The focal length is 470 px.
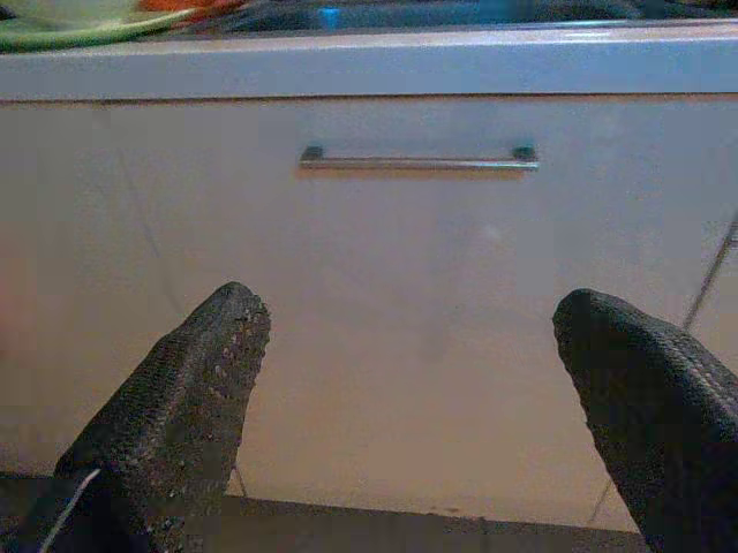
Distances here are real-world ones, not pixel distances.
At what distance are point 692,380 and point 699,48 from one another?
36.4cm

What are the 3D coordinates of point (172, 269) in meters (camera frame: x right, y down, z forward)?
(-0.218, -0.007, 0.514)

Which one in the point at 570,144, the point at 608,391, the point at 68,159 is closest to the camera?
the point at 608,391

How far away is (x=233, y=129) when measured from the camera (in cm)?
40.6

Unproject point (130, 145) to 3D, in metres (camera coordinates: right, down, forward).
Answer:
(-0.222, -0.119, 0.430)

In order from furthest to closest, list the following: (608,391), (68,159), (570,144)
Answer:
(68,159) → (570,144) → (608,391)

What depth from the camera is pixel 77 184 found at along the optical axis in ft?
1.52

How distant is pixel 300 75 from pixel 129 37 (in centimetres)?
19.6

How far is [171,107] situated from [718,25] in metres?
0.44

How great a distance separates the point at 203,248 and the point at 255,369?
1.397 feet

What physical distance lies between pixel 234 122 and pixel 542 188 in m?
0.27

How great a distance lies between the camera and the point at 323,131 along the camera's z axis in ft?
1.30

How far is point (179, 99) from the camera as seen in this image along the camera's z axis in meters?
0.40

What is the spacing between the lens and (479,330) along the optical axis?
0.51m

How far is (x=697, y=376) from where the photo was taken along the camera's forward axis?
0.212 ft

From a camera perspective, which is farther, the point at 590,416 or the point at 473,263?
the point at 473,263

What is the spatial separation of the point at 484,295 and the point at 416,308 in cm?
7.2

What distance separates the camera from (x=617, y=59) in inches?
13.13

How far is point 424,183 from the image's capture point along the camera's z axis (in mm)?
413

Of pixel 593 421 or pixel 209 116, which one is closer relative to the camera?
pixel 593 421

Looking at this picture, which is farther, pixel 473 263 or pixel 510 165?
pixel 473 263

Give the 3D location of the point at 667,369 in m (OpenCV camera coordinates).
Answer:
(0.043, 0.014, 0.068)

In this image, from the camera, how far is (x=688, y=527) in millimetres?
62
